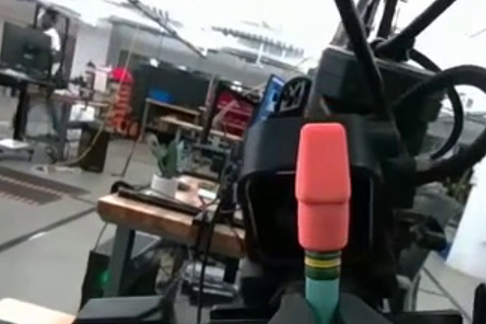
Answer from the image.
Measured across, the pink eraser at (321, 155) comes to 0.4 in.
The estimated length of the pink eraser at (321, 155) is 1.0 in.
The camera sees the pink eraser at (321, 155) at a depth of 3.7 in.
